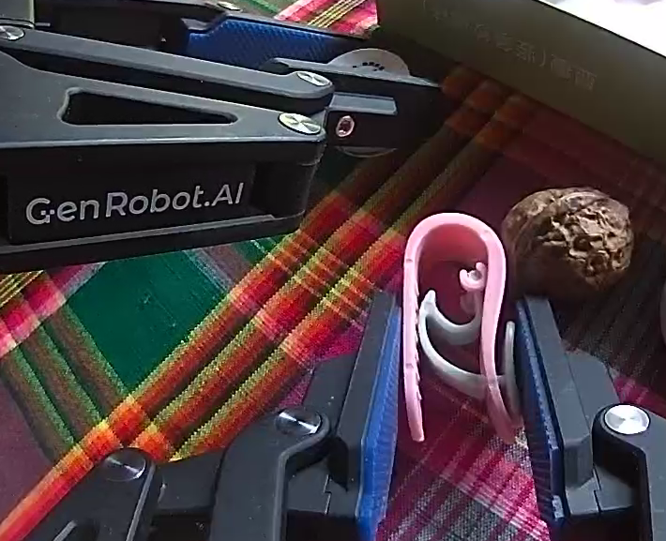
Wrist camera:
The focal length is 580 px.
Prompt: Please estimate how far the surface at <385, 87> lies from the surface at <311, 113>. Answer in centimetres. Answer in JSON.
Response: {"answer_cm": 3.2}

Prompt: Please estimate how far the surface at <139, 280> lies from the surface at <355, 443>. Answer in centimetres. Answer in JSON.
Response: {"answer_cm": 9.4}

Prompt: Please estimate how far the surface at <594, 97> lies from the surface at <602, 233>. Answer in centimetres. Answer in JSON.
Response: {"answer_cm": 4.9}

Prompt: What distance is the surface at <139, 280> from the camera at in centimetres? Answer in JSON.
Response: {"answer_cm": 15.3}

Prompt: Guess how far the surface at <594, 97> is from the lens. Answer in centimetres. Answer in JSON.
Response: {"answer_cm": 13.8}

